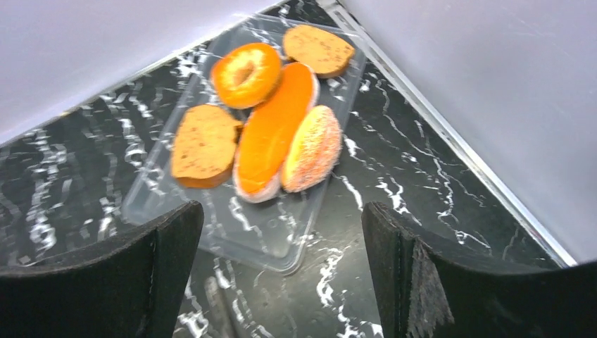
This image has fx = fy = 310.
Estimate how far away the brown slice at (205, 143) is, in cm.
44.4
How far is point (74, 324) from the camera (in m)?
0.062
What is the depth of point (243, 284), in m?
0.369
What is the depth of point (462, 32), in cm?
36.6
